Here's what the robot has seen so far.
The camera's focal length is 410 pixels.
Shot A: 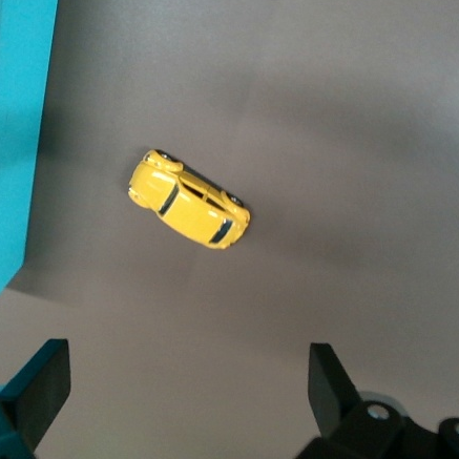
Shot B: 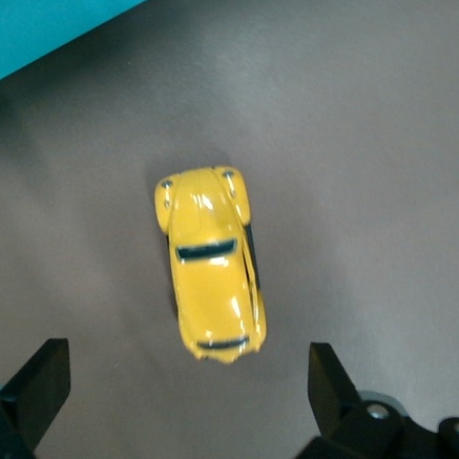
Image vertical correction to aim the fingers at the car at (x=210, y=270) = up
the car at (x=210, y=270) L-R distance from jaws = right by 0.8 centimeters
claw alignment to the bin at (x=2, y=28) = left by 7.1 centimeters, then up by 13.2 centimeters
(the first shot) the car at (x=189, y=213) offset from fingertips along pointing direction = 16.7 centimeters
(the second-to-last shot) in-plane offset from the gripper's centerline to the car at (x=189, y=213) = left by 1.1 centimeters, then up by 4.6 centimeters
